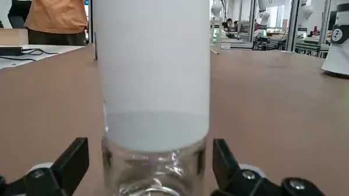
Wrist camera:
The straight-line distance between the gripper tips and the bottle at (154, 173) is 4.5 centimetres.
